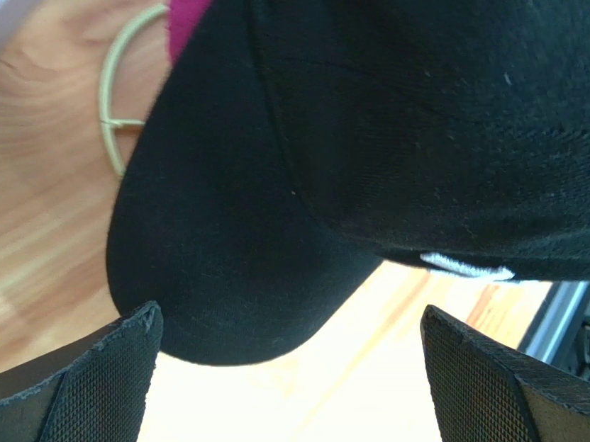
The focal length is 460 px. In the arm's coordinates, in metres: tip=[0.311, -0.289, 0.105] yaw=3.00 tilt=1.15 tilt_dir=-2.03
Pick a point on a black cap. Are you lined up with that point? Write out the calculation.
Black cap: pixel (410, 89)
Where the gripper would land if lowered straight down: (179, 324)
Error right in the picture ≈ -0.032 m (measured parallel to the ground, though from here the point appears right of the landing spot)
Error up in the picture ≈ 0.032 m
Picture right, in the arm's axes = (cos(yaw), sin(yaw)) = (cos(3.00), sin(3.00)) = (-0.990, 0.141)
Picture up, in the arm's axes = (-sin(yaw), cos(yaw)) = (-0.141, -0.990)
Move = error right × picture right + error up × picture up = -0.032 × (-0.990, 0.141) + 0.032 × (-0.141, -0.990) = (0.027, -0.036) m
New position = tip + move = (0.311, -0.289) + (0.027, -0.036) = (0.338, -0.325) m
Distance to move = √(0.027² + (-0.036)²) = 0.045 m
Lined up (within 0.02 m)? 0.045 ≥ 0.02, so no
